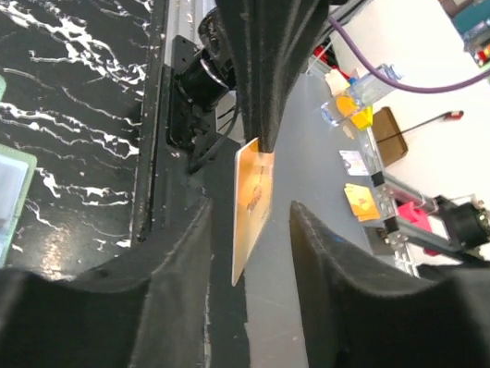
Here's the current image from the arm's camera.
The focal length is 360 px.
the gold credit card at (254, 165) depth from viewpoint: 6 inches
